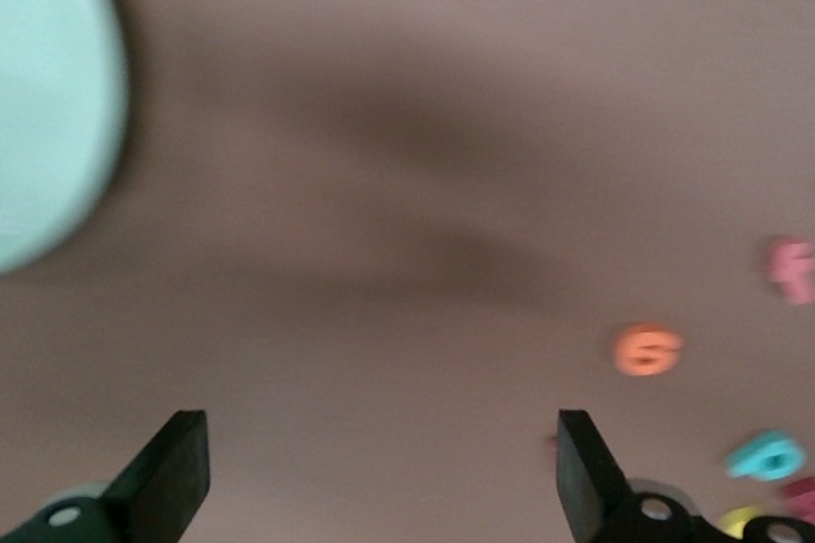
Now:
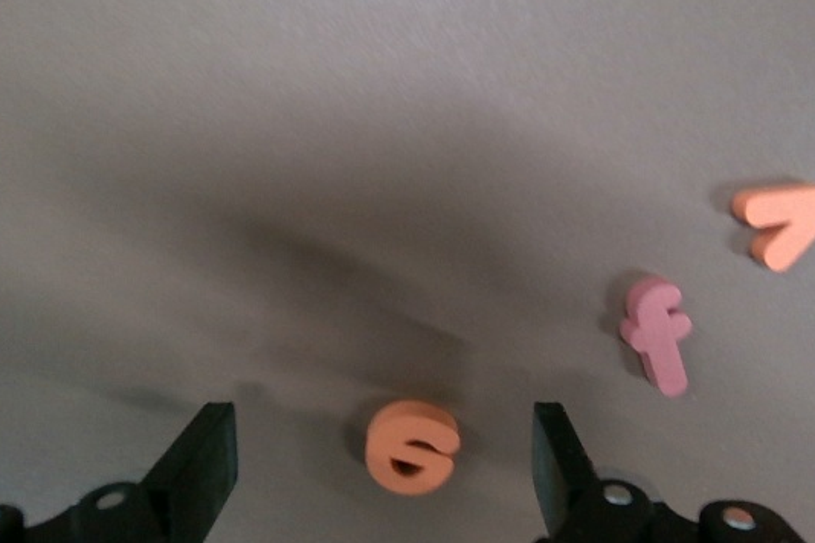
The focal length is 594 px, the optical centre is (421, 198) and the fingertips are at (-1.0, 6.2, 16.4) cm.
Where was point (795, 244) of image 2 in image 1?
out of view
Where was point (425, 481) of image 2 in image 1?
[655, 368]
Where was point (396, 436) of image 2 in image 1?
[637, 344]
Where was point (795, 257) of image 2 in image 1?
out of view
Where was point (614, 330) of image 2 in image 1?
[759, 270]
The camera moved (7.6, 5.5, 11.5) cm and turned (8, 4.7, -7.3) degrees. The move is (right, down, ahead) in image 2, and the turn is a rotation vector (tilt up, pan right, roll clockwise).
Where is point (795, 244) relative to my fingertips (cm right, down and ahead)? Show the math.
Same point in image 1: out of view, so can't triangulate
Depth by eye ≈ 15.7 cm
Right of the camera = (x − centre x) × depth ÷ focal length = (795 − 421) × 15.7 ÷ 594 = 9.9 cm
Down from the camera = (y − centre y) × depth ÷ focal length = (244 − 198) × 15.7 ÷ 594 = 1.2 cm
From the fingertips = (right, down, depth) − fingertips = (9.9, 1.2, 15.7) − (-1.0, 6.2, 16.4) = (10.9, -5.0, -0.7) cm
If I closed now, would that point be between the fingertips? no
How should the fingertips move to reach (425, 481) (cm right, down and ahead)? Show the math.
Same point in image 1: (655, 368)
Lens distortion: small
Without the rotation = (655, 368) rotated by (-8, -4.7, 7.3) degrees = (582, 482)
Disparity in x = 582 − 425 = 157 px
Pixels from centre = 582 − 421 = 161 px
Depth = (focal length × move right − pixels from centre × move ahead) ÷ disparity = (594 × 7.6 − 161 × 11.5) ÷ 157 = (4514.4 − 1851.5) ÷ 157 = 2662.9 ÷ 157 = 17.0 cm
Right of the camera = (x − centre x) × depth ÷ focal length = (425 − 421) × 17.0 ÷ 594 = 0.1 cm
Down from the camera = (y − centre y) × depth ÷ focal length = (481 − 198) × 17.0 ÷ 594 = 8.1 cm
From the fingertips = (right, down, depth) − fingertips = (0.1, 8.1, 17.0) − (-1.0, 6.2, 16.4) = (1.1, 1.9, 0.6) cm
If I closed now, would that point be between the fingertips? no
